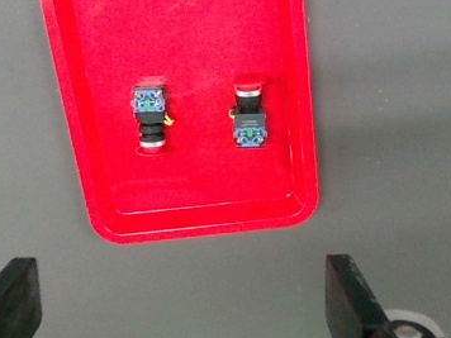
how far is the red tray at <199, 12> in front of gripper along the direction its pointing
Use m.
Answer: 0.378 m
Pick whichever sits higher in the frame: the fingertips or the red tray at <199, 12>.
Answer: the red tray at <199, 12>
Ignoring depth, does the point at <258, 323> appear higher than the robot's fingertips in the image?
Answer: no
